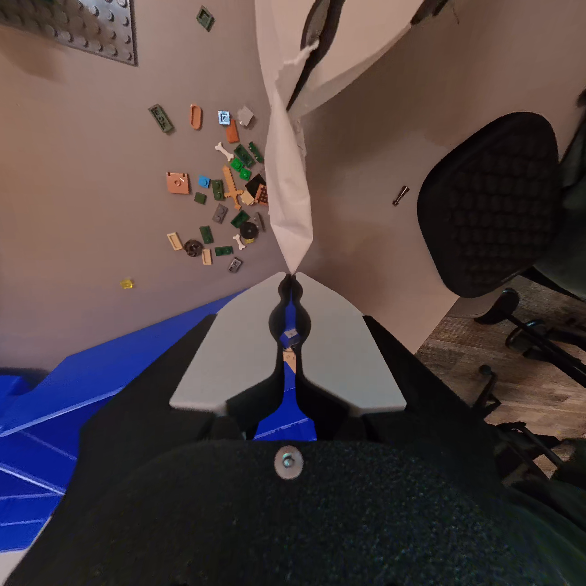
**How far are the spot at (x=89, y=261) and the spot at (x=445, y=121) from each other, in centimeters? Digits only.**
34.1

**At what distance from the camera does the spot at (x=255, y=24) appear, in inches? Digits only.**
6.4

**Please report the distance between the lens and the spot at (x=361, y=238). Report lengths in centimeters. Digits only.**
25.7

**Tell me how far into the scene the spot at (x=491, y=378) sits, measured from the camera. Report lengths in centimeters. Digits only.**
165.7

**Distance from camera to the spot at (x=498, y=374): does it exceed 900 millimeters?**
Yes.

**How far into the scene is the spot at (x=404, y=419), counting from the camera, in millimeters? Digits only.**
61

